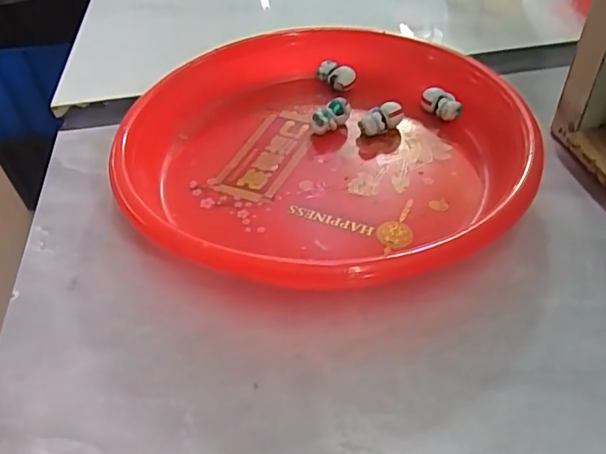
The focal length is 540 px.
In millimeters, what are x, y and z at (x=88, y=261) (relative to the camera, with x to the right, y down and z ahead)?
(-96, 15, 239)

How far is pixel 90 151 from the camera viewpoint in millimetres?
294

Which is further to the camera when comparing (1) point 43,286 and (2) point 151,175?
(2) point 151,175

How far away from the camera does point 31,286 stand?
0.758 feet

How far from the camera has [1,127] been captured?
124.1 centimetres

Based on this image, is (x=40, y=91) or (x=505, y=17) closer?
(x=505, y=17)

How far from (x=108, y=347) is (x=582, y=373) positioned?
17.5 cm

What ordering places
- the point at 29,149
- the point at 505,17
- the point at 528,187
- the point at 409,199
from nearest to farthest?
the point at 528,187 < the point at 409,199 < the point at 505,17 < the point at 29,149

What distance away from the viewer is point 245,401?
188mm

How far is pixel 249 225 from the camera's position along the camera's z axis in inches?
9.66

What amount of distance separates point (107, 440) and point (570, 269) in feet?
0.623

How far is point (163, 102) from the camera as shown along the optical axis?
28.7 centimetres

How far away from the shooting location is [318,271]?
0.191 meters

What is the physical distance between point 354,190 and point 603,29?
131mm

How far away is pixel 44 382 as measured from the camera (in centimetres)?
19.6

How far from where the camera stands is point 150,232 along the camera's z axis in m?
0.215

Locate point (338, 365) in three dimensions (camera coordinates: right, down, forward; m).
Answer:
(0.013, 0.050, 0.196)

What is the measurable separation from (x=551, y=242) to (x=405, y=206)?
0.064 m

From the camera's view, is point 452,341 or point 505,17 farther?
point 505,17

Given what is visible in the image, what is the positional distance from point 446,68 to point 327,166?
87 mm

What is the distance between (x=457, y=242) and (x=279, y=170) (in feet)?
0.351

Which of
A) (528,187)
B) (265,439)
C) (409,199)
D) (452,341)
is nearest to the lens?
(265,439)

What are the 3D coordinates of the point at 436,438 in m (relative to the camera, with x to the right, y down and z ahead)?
(0.044, 0.069, 0.175)
